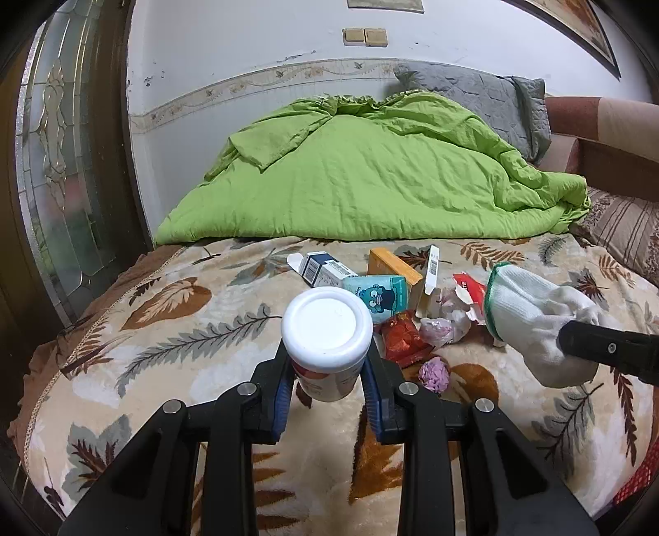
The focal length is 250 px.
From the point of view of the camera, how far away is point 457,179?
1.927 feet

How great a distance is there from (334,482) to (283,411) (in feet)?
0.35

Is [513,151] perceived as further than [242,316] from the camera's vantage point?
Yes

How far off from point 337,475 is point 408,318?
0.538 feet

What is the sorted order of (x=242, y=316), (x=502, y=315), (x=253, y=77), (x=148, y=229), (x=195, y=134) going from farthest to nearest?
(x=148, y=229), (x=195, y=134), (x=253, y=77), (x=242, y=316), (x=502, y=315)

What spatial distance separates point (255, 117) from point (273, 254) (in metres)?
0.67

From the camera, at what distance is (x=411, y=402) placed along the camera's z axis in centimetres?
7.0

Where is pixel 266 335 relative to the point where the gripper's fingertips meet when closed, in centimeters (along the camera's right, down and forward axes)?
(-6.9, 3.4, 14.4)

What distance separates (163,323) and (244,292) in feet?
0.43

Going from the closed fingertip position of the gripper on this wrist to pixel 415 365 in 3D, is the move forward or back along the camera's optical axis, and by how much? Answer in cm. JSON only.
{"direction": "forward", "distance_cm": 9.3}

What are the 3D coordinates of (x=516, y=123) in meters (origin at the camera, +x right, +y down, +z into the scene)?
(0.730, -0.588, 0.643)

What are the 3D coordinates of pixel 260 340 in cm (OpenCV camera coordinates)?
(-7.6, 7.3, 26.9)

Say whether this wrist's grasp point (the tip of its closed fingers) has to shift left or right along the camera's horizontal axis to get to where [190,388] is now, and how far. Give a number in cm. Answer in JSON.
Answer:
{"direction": "left", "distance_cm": 13.5}

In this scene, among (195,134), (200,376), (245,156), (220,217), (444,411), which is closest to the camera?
(444,411)

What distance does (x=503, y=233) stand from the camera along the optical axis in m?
0.49

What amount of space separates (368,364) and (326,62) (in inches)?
40.56

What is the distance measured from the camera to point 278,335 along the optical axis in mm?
273

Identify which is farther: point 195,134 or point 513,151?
point 195,134

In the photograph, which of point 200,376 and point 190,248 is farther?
point 190,248

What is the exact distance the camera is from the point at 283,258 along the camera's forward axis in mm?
468

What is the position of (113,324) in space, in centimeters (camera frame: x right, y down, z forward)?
(-35.0, 8.1, 29.7)

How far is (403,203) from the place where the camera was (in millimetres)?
552

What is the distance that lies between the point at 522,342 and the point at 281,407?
0.14 m

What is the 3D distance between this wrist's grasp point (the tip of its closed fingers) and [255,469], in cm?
11.5

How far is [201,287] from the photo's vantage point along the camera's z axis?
0.38m

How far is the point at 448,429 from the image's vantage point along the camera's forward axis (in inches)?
2.40

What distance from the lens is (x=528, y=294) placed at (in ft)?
0.43
